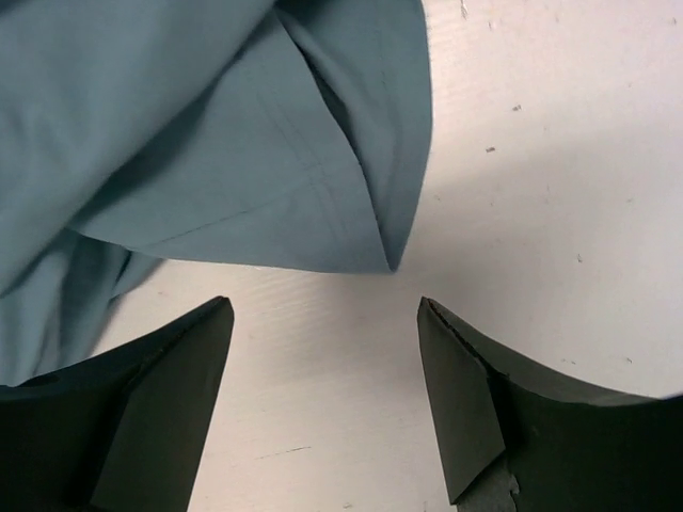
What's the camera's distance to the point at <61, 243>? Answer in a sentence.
The point at <61, 243> has a depth from the camera of 200 mm.
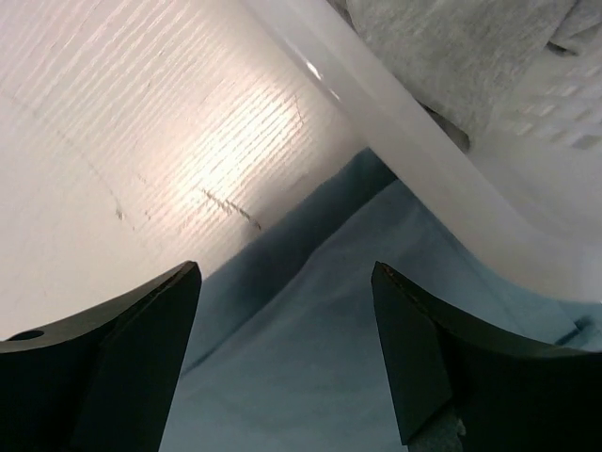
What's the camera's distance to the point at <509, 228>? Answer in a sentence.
The point at <509, 228> has a depth from the camera of 85 mm.
